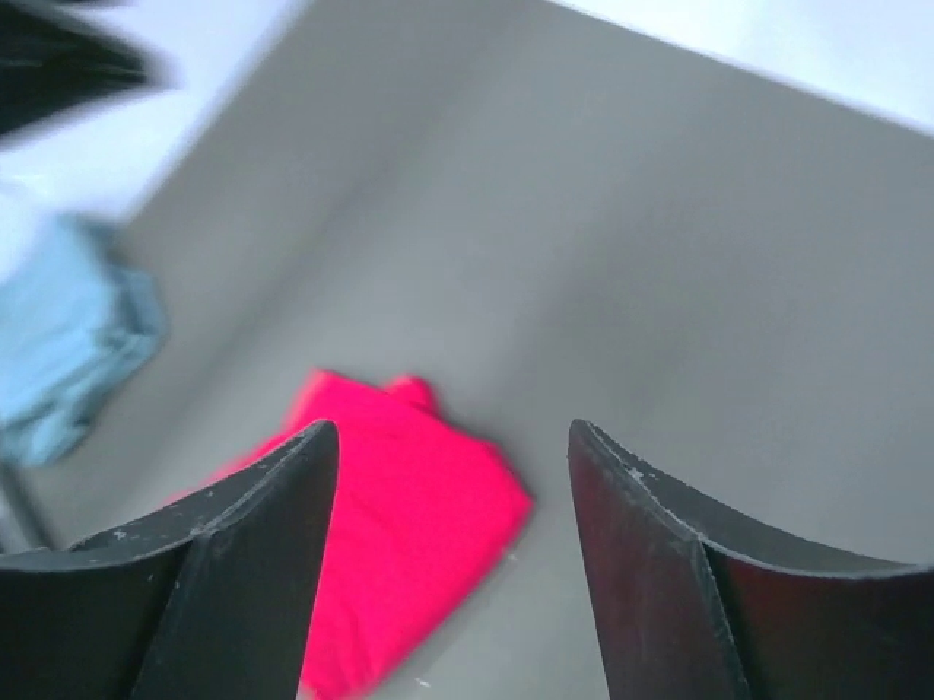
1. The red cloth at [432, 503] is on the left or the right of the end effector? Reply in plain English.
Relative to the gripper, the red cloth at [432, 503] is on the left.
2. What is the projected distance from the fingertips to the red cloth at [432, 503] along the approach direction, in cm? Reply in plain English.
The gripper's remaining advance to be level with the red cloth at [432, 503] is 10.4 cm.
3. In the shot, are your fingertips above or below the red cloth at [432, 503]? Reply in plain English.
In the shot, the fingertips are above the red cloth at [432, 503].
